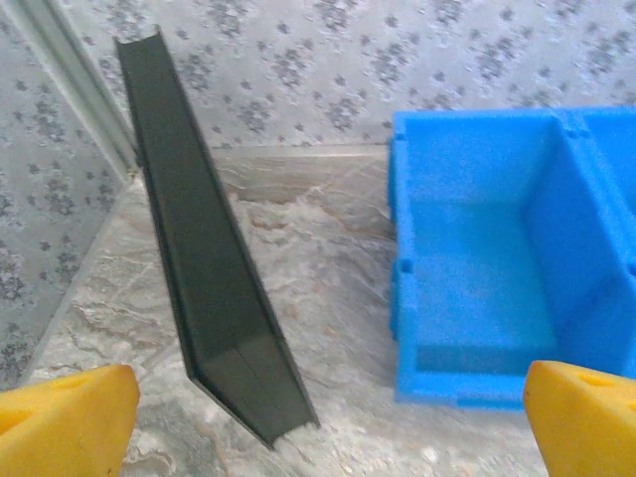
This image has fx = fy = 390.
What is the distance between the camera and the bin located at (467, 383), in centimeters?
It's 26.7 centimeters away.
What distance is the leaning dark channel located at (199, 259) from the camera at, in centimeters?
Roughly 20.0 centimeters from the viewpoint.
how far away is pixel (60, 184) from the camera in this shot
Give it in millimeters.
It's roughly 461 millimeters from the lens.
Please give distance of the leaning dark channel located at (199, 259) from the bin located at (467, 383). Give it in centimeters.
About 19.7 centimeters apart.
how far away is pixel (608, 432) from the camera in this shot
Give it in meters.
Roughly 0.066 meters from the viewpoint.
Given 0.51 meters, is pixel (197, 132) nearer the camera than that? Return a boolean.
True
